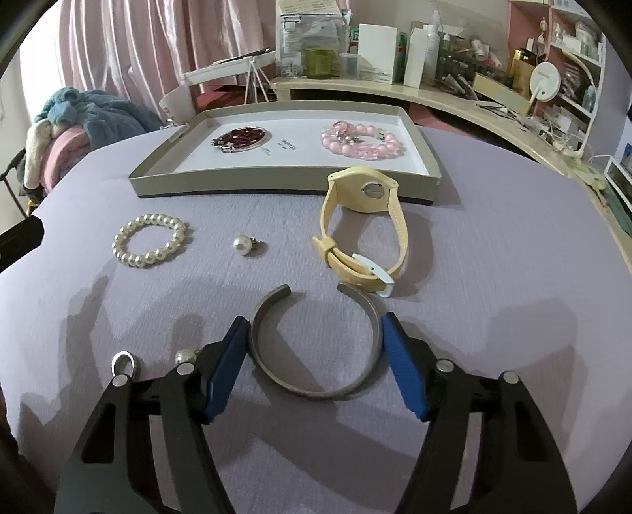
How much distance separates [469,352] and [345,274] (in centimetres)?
8.6

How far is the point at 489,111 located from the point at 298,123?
0.649 m

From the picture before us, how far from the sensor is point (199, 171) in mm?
180

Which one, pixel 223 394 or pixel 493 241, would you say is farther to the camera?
pixel 493 241

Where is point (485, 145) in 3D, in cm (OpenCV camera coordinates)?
(26.3, -17.3, 28.0)

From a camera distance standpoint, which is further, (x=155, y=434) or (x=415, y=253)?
(x=415, y=253)

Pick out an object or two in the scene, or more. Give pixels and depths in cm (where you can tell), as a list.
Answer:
- silver ring [125, 363]
- open grey metal cuff bangle [316, 344]
- cream-yellow strap watch [362, 229]: 16.8 cm
- loose round pearl pendant [243, 243]: 15.2 cm
- pearl bracelet [150, 245]

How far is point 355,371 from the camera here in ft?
0.360

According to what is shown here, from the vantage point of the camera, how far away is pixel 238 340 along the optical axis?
0.102 metres

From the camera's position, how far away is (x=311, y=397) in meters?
0.100

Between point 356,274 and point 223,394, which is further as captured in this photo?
point 356,274

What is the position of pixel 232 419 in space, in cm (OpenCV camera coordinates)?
(-4.0, 7.9, 9.4)

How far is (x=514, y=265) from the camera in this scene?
0.144 meters

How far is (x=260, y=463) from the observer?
8.0cm

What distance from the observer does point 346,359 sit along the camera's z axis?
114 mm

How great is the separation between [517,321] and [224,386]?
17.3cm

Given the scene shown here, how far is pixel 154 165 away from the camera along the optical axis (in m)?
0.223

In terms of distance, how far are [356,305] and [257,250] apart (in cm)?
7.3
